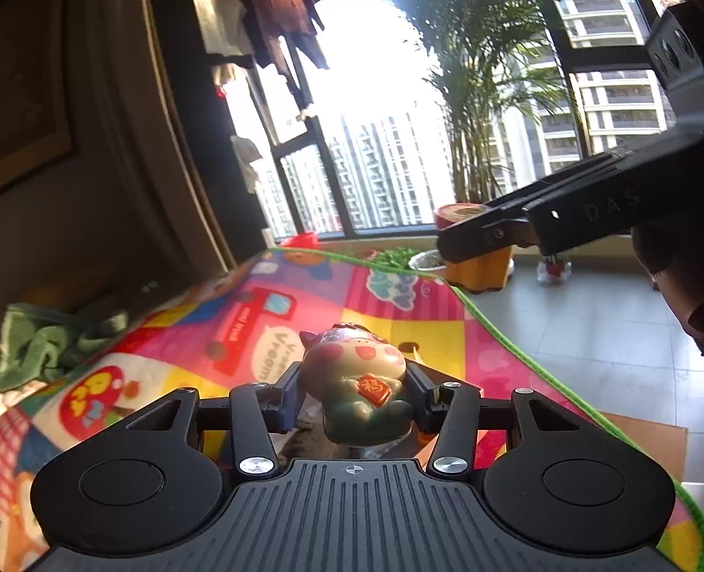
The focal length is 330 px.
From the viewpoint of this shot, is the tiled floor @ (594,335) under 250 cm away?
Yep.
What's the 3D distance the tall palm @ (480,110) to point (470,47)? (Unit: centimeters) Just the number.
36.4
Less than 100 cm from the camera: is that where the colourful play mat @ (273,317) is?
Yep.
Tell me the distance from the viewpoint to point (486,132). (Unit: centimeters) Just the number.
152.1
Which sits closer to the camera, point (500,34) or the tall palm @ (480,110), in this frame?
point (500,34)
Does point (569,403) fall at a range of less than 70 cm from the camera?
Yep.
